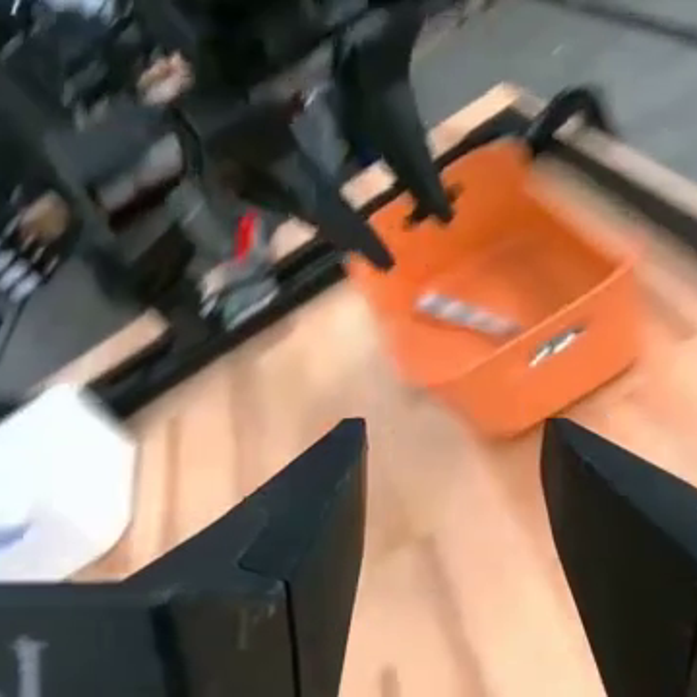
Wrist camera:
For the fingertips to be even with the orange tray at (510, 260), the arm must advance thirty-eight centimetres.
The lateral move that lines the hand up with the orange tray at (510, 260) is seven centimetres right.
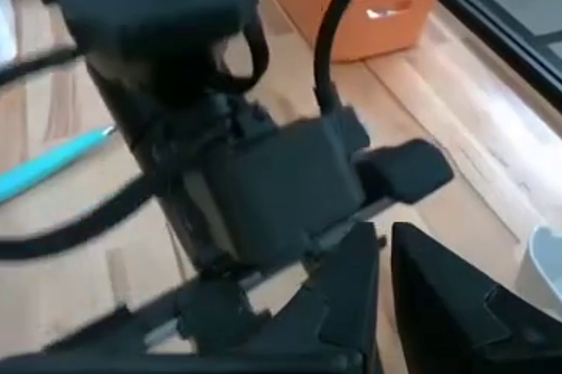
For the fingertips to be even with the teal handle at (0, 188), the arm must advance twenty-four centimetres.
The lateral move that lines the hand up with the teal handle at (0, 188) is twenty-six centimetres left.
